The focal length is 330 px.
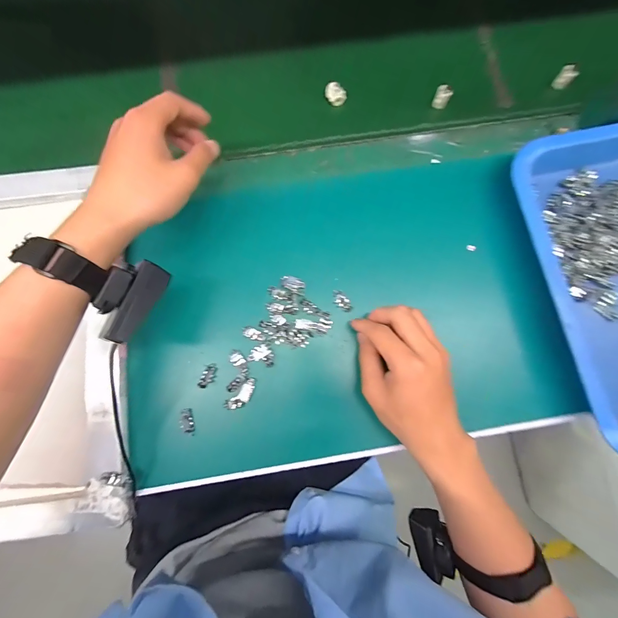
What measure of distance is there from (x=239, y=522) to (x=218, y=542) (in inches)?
1.33

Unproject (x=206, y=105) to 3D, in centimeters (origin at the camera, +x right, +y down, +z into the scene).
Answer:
(-12.8, -25.5, 40.7)

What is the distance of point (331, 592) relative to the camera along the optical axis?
30.5 cm

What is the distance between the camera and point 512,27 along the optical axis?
1.556 ft

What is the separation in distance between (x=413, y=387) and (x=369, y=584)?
0.642ft

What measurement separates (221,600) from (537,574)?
0.972ft

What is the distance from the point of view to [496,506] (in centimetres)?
29.3

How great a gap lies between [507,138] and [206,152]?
34.8 cm

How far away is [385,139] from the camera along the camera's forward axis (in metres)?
0.39

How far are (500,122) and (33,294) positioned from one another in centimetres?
50.9

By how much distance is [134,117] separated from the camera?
25.5 centimetres

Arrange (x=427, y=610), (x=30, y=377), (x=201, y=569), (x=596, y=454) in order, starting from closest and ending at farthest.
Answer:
(x=30, y=377), (x=427, y=610), (x=201, y=569), (x=596, y=454)

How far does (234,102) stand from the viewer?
1.334 ft

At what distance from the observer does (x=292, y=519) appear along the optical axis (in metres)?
0.43

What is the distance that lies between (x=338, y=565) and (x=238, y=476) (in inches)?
5.36

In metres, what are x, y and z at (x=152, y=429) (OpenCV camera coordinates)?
(-0.162, 0.126, 0.338)

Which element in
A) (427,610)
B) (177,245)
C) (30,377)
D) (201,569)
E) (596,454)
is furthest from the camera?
(596,454)

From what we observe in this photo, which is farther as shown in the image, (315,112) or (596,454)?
(596,454)

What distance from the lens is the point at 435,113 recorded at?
408mm

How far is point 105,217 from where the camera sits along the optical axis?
0.24 m

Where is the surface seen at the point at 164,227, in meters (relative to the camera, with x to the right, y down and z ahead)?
(-0.158, -0.089, 0.356)

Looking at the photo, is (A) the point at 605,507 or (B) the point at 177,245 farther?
(A) the point at 605,507
